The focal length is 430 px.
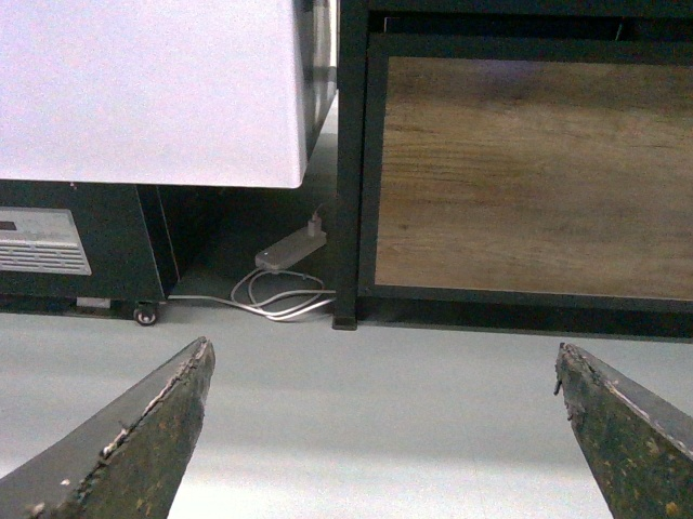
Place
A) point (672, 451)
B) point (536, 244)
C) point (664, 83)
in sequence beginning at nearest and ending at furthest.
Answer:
point (672, 451), point (664, 83), point (536, 244)

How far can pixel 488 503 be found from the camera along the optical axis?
62.5 cm

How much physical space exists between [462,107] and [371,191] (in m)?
0.19

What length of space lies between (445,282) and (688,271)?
44.1 cm

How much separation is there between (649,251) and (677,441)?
855mm

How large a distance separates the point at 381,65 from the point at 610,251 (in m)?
0.52

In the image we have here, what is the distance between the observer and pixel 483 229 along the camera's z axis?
759 mm

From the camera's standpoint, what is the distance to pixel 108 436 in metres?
0.07

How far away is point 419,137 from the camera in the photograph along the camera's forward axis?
26.94 inches

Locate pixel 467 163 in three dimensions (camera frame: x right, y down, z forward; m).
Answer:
(0.197, -0.163, 0.700)

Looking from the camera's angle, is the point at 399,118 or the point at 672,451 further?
the point at 399,118

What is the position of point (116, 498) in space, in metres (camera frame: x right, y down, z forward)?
(-0.035, 0.036, 0.066)

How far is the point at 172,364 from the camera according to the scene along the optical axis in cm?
8.5

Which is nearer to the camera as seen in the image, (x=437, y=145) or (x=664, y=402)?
(x=664, y=402)

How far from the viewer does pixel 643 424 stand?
2.89 inches

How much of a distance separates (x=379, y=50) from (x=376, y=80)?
0.135ft

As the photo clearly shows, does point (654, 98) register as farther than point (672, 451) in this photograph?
Yes

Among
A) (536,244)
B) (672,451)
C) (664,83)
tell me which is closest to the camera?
(672,451)

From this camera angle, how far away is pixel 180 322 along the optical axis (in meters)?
0.91

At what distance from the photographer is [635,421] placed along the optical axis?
75 mm

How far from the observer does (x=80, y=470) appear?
6.1 centimetres

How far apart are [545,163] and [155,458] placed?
2.417 ft

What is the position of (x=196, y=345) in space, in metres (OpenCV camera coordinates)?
(-0.032, 0.017, 0.092)
